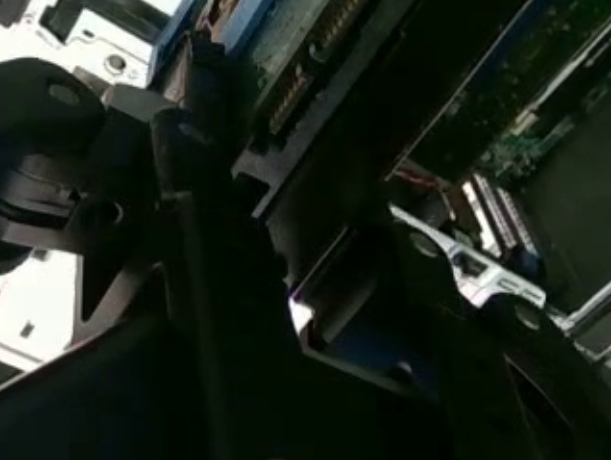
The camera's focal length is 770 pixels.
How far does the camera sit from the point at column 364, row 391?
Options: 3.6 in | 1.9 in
3.6 in
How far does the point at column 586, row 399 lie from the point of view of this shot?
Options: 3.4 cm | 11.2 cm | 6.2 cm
11.2 cm
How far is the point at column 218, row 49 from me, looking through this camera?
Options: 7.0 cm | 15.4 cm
15.4 cm
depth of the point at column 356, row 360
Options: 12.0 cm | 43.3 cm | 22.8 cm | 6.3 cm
12.0 cm
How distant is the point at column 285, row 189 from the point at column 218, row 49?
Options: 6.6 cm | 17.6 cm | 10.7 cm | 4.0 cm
4.0 cm
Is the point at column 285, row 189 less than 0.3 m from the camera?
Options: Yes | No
Yes
